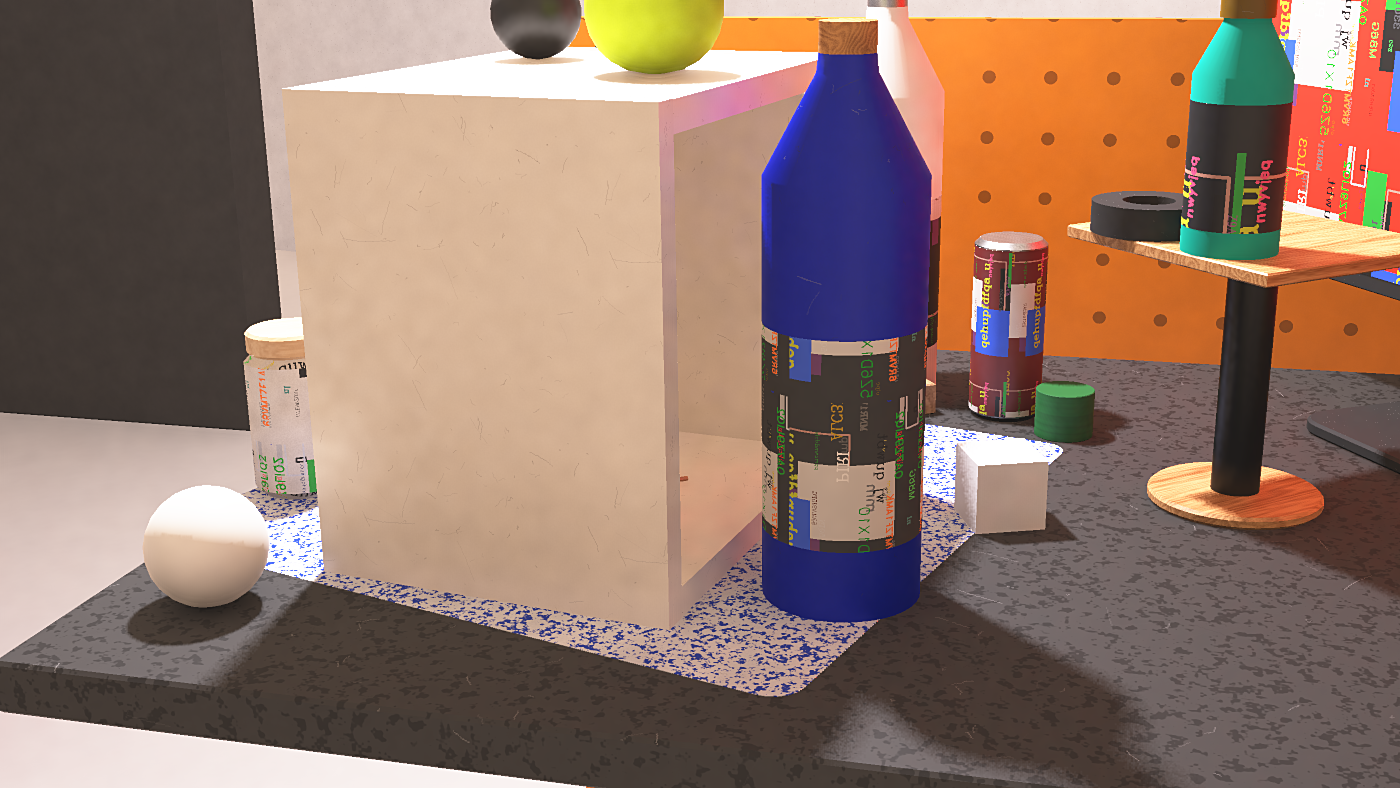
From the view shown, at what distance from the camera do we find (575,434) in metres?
0.838

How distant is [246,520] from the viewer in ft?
2.848

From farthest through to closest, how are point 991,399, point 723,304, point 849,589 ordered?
point 991,399 → point 723,304 → point 849,589

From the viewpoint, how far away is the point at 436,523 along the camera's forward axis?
2.919ft

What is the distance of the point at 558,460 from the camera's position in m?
0.847

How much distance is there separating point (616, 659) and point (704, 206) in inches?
14.19

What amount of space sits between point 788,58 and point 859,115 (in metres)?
0.207

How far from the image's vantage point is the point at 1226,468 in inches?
39.58

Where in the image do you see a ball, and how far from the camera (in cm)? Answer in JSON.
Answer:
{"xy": [206, 546], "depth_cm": 85.1}

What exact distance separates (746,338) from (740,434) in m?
0.069

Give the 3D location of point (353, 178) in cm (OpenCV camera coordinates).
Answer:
(-18.4, -11.4, 84.9)

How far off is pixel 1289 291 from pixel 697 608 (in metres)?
0.862

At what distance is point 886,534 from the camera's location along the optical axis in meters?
0.846

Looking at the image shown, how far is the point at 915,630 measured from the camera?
84.5cm

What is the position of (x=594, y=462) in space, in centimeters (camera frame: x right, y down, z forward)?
(-5.5, 3.6, 83.9)

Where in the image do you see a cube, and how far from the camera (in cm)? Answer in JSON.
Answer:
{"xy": [1001, 486], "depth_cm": 96.6}

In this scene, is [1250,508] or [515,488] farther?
[1250,508]

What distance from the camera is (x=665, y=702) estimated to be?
2.533 ft

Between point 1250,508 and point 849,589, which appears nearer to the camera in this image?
point 849,589
